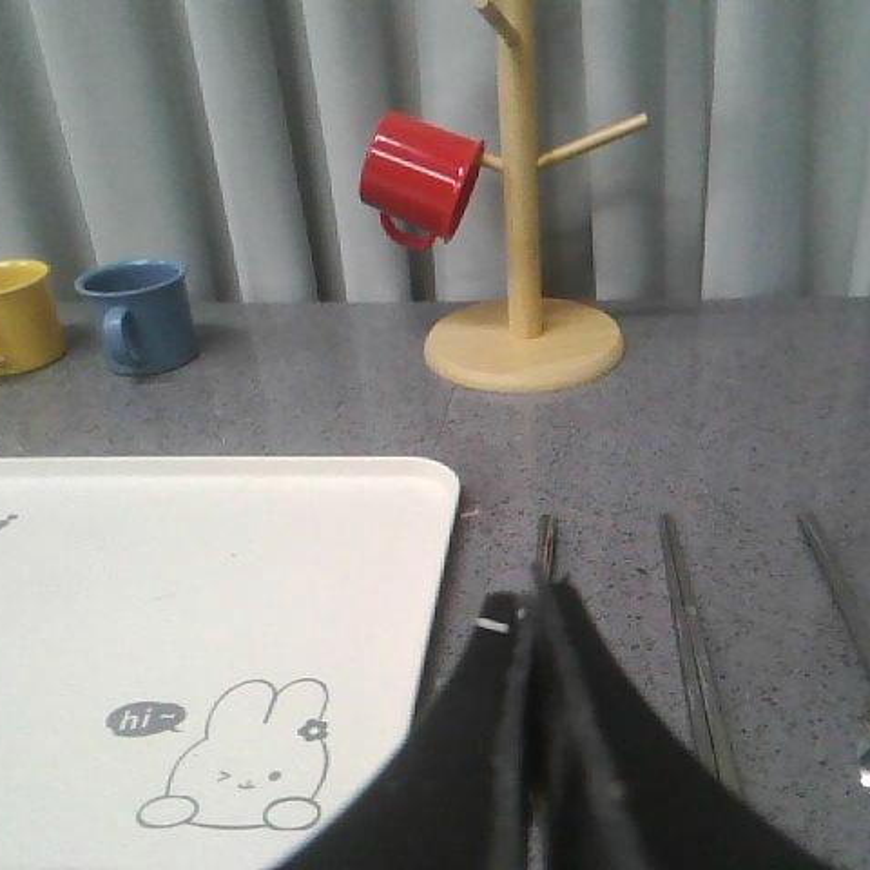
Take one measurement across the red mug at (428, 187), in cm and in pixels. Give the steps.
True size ≈ 7.1 cm
Opposite edges: (363, 165), (466, 201)
Size in the image = √((466 − 363)² + (201 − 165)²) = 109 px
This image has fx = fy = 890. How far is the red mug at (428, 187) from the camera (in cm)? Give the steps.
Distance = focal length × true size ÷ size in the image = 890 × 7.1 ÷ 109 = 58.0 cm
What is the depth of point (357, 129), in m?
0.71
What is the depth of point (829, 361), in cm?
62.8
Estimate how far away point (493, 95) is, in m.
0.69
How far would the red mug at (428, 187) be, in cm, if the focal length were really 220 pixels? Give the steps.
Distance = focal length × true size ÷ size in the image = 220 × 7.1 ÷ 109 = 14.3 cm
